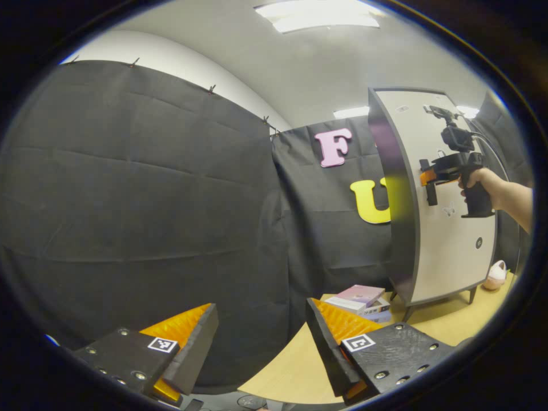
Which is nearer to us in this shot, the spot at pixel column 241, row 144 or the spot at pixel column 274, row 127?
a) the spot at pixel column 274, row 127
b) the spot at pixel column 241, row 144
b)
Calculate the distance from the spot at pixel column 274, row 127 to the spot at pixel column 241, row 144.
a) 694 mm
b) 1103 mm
a)
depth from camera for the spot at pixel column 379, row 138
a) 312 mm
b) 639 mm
b)
